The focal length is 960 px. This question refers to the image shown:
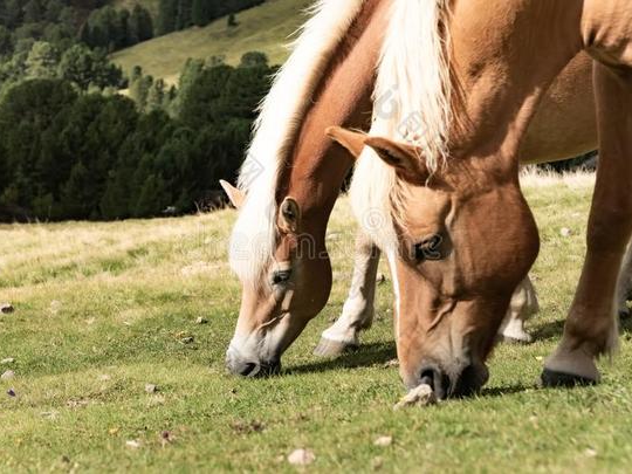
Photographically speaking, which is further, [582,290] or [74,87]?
[74,87]

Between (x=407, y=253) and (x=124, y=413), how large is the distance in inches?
92.1

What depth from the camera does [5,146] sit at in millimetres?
61257

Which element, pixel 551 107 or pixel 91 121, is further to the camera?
pixel 91 121

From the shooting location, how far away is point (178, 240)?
55.0 feet

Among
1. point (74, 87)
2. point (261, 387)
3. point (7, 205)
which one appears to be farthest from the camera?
point (74, 87)

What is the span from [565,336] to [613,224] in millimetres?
667

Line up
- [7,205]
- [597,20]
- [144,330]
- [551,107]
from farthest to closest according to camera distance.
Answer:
[7,205], [144,330], [551,107], [597,20]

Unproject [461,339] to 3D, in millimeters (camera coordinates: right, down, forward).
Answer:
(721, 510, 4743)

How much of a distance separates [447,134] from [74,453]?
240 cm

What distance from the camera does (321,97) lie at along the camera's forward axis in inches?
283

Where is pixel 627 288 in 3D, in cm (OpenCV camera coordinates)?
(292, 48, 899)

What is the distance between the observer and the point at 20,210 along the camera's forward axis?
188 ft

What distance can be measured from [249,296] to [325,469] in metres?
4.20

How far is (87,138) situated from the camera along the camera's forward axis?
63.2m

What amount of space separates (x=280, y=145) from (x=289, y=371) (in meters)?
1.90

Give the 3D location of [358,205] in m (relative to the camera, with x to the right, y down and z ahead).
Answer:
(0.21, -0.16, 4.79)

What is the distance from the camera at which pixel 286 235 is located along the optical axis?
745cm

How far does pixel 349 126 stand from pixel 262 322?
5.79ft

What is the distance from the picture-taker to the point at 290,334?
780 cm

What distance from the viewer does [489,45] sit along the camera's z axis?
15.4 ft

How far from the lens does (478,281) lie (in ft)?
15.6
